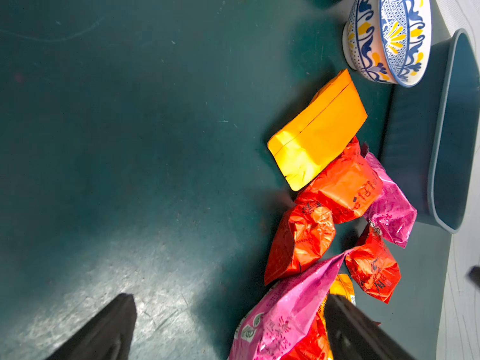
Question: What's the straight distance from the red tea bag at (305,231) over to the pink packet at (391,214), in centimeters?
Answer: 13 centimeters

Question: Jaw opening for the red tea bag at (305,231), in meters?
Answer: 0.04 meters

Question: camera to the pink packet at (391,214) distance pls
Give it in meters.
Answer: 0.24 meters

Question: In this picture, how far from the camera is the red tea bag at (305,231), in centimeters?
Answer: 18 centimeters

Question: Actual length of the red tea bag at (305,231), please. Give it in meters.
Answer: 0.07 meters

